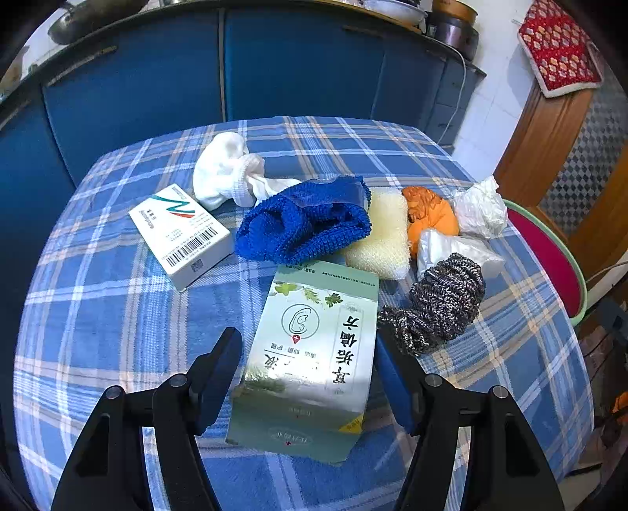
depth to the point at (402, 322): 11.8 centimetres
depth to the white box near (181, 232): 14.6 centimetres
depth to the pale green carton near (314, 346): 10.6 centimetres
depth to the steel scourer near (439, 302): 11.2 centimetres
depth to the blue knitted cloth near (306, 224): 12.3 centimetres
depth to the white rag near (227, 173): 15.6 centimetres
